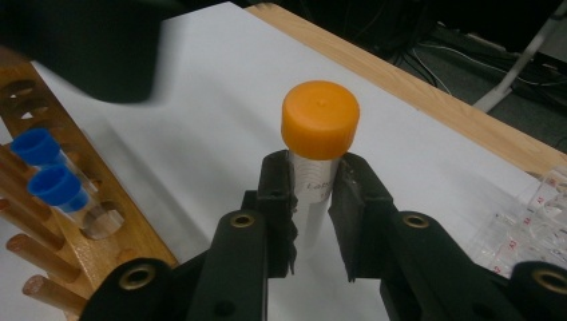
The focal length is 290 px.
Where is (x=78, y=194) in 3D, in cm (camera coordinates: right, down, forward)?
(-9.3, 1.6, 13.2)

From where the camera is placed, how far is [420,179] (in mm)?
292

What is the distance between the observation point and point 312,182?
0.084m

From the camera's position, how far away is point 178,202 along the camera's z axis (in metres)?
0.260

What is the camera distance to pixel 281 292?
8.49 inches

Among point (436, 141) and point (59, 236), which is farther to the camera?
point (436, 141)

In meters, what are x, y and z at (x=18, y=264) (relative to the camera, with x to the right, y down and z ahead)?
(-0.200, 0.079, 0.218)

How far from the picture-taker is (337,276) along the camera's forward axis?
22.5 centimetres

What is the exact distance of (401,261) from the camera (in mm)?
62

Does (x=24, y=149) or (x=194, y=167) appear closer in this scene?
(x=24, y=149)

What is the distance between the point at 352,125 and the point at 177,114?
309mm

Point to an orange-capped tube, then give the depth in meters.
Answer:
(318, 143), 0.062 meters

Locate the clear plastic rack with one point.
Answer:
(535, 226)

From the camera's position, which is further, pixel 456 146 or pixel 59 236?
pixel 456 146

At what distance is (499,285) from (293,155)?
0.053 meters

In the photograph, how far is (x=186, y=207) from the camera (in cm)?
25.7

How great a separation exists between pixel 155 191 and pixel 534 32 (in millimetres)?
2216

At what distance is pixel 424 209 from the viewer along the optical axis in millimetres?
269

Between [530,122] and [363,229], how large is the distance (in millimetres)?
1744
